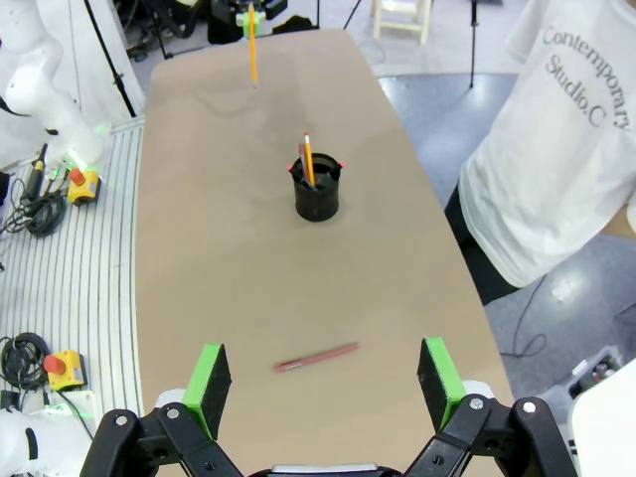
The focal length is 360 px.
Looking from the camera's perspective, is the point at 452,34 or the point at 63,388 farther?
the point at 452,34

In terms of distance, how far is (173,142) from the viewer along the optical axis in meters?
0.766

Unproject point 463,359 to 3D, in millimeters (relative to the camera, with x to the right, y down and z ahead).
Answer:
(239, 184, 544)

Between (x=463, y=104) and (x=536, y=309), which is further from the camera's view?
(x=463, y=104)

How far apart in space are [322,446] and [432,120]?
6.822 feet

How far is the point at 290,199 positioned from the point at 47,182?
817 millimetres

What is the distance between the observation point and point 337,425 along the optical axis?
50.3cm

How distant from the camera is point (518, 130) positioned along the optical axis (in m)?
0.565

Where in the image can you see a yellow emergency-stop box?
(61, 370)

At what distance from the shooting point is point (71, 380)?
0.591 m

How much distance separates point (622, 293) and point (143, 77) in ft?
11.721

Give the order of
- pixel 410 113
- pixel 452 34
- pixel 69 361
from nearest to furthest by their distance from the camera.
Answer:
pixel 69 361 → pixel 410 113 → pixel 452 34

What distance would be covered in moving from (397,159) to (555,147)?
329mm

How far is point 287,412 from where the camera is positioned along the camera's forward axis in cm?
51.3

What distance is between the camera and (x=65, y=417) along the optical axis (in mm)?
572

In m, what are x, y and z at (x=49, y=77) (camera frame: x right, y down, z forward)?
(-0.679, -0.431, 0.654)

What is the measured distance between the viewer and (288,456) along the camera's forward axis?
1.579 feet

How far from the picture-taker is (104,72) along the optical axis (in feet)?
5.153
